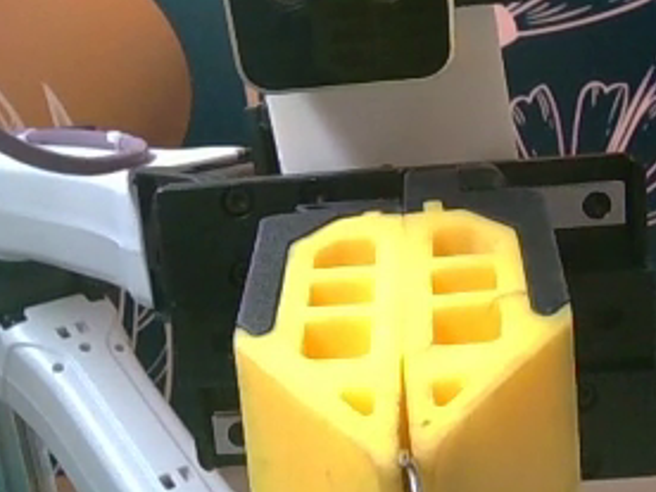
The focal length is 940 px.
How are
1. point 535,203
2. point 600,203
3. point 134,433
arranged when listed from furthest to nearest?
point 134,433
point 600,203
point 535,203

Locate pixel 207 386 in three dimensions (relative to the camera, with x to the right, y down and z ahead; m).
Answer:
(-0.025, 0.029, 0.198)

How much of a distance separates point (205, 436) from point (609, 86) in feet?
1.814

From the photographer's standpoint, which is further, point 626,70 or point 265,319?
point 626,70

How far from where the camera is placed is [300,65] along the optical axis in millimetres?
187

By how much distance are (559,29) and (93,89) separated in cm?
35.2

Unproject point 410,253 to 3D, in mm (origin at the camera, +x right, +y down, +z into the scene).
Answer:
(14, 1, 154)

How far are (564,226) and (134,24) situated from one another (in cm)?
57.6

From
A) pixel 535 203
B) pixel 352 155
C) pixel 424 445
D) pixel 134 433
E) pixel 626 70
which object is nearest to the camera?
pixel 424 445

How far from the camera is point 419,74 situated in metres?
0.186

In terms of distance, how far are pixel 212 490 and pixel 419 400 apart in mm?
345

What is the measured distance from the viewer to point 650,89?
676 mm

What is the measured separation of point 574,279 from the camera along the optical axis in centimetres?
19.1

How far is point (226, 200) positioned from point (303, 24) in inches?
1.50

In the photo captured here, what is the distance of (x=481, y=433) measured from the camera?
117 millimetres

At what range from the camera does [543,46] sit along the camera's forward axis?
0.679 meters

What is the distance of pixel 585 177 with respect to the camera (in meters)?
0.193

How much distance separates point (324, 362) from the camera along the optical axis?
0.129 meters

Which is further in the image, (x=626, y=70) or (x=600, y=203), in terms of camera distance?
(x=626, y=70)

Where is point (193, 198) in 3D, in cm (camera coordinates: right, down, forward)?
(-2.7, -1.0, 19.0)

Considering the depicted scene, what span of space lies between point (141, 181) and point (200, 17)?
1.203 feet

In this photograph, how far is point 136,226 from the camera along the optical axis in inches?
14.45

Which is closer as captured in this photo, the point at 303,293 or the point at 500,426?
the point at 500,426
